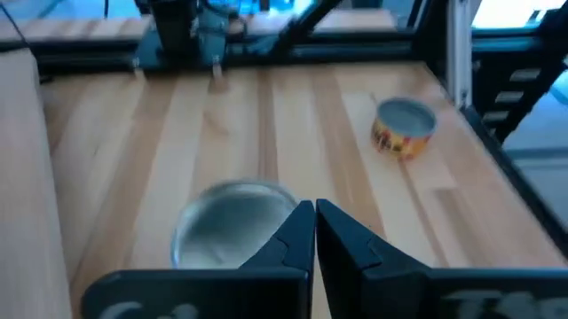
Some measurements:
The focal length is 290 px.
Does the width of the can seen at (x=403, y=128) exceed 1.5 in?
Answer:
yes
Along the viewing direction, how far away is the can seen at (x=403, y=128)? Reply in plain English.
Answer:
Somewhere near 11.3 in.
